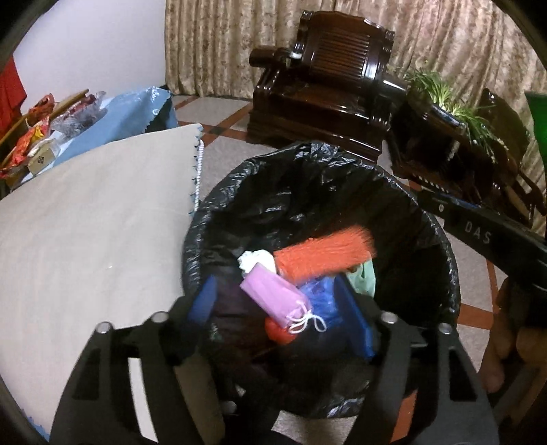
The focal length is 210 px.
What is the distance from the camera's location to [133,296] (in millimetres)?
185

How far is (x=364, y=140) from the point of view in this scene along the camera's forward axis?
996mm

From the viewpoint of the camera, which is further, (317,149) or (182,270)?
(317,149)

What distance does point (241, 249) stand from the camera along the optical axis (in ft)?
0.919

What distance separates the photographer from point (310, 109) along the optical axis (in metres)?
0.981

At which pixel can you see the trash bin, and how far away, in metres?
[424, 274], 0.233 metres

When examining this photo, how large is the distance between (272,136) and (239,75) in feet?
3.623

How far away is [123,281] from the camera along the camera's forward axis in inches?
7.62

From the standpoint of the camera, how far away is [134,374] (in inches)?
5.24

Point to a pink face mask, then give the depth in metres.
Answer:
[274,294], 0.231 metres

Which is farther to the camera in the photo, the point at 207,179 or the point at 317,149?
the point at 207,179

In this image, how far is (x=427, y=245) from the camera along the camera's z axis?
241 millimetres

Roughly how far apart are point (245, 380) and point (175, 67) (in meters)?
2.700

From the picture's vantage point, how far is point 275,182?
30.4cm

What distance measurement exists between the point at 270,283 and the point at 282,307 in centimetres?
3.1

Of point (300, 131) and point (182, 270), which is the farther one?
point (300, 131)

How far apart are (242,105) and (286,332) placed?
1.954 m

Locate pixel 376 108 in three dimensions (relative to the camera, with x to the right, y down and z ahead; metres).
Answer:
(0.529, -0.608, 0.885)

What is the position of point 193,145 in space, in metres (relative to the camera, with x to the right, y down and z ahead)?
(-0.168, -0.163, 0.391)

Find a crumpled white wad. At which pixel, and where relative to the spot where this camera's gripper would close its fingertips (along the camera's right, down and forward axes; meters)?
(255, 260), offset (-0.026, 0.012, 0.142)
